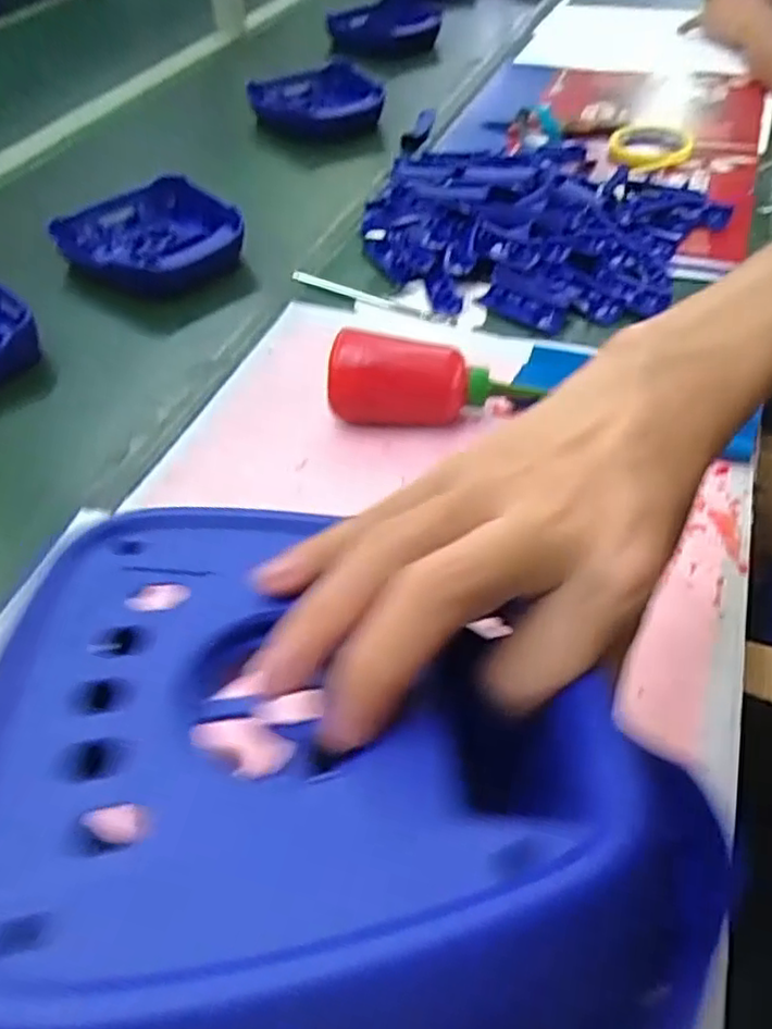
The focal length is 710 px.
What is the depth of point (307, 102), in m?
0.945
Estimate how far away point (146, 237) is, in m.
0.708
